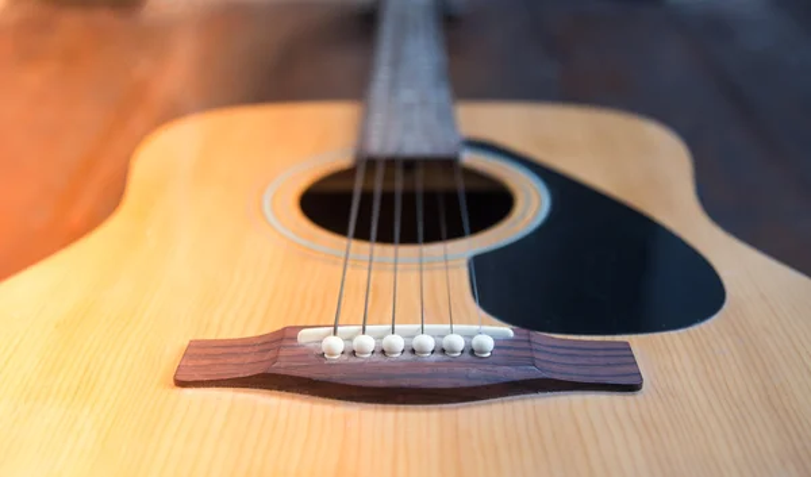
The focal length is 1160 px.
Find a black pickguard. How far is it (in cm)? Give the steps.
Location: (594, 268)
Edges: (475, 257), (723, 295)
Span in the image = √((723 - 475)² + (295 - 257)²) = 251 px
Actual span ≈ 9.9 cm
Distance = focal length × actual span / span in the image = 1160 × 9.9 / 251 = 45.8 cm
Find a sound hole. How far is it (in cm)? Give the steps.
Location: (435, 183)
Edges: (300, 204), (511, 202)
Span in the image = √((511 - 300)² + (204 - 202)²) = 211 px
Actual span ≈ 9.8 cm
Distance = focal length × actual span / span in the image = 1160 × 9.8 / 211 = 53.9 cm
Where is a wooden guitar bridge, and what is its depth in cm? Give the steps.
Location: (410, 370)
Edges: (179, 366), (641, 374)
Span in the image = √((641 - 179)² + (374 - 366)²) = 462 px
Actual span ≈ 15.9 cm
Distance = focal length × actual span / span in the image = 1160 × 15.9 / 462 = 39.9 cm
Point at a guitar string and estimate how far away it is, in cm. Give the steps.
Location: (350, 234)
Edges: (334, 334), (364, 156)
Span in the image = √((364 - 334)² + (334 - 156)²) = 181 px
Actual span ≈ 8.0 cm
Distance = focal length × actual span / span in the image = 1160 × 8.0 / 181 = 51.3 cm
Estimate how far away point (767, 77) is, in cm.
67.9
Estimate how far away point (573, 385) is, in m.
0.39
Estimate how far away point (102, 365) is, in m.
0.41
